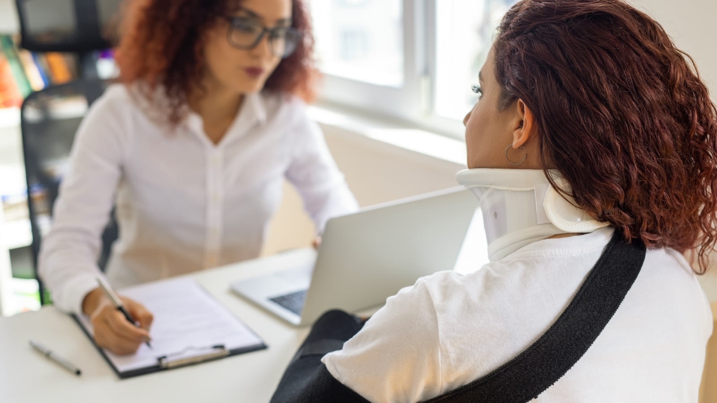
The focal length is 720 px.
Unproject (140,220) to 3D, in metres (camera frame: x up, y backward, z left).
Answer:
(-0.05, -1.87, 0.57)

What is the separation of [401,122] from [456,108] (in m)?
0.22

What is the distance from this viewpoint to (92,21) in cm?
220

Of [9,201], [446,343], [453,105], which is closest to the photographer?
[446,343]

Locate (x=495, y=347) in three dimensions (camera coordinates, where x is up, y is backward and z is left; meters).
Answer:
(-0.15, -0.74, -0.14)

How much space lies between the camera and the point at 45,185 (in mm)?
1829

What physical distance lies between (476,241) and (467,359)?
0.74 metres

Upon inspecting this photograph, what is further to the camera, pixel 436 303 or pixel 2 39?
pixel 2 39

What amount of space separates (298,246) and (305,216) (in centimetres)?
15

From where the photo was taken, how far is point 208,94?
1.85m

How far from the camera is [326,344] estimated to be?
3.69 ft

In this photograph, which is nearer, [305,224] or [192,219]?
[192,219]

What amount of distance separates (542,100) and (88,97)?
1.48m

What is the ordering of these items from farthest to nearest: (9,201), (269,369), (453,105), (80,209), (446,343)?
(9,201) > (453,105) > (80,209) > (269,369) > (446,343)

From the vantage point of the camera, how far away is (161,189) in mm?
1821

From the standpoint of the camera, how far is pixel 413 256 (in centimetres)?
134

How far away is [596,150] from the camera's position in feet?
2.53

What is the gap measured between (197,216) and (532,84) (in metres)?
1.24

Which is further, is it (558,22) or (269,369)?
(269,369)

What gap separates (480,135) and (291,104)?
1.15 m

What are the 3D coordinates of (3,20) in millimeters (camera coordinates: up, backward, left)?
(723, -2865, 1417)

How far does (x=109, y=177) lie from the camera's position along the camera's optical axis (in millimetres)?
1702

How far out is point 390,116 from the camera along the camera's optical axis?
99.1 inches
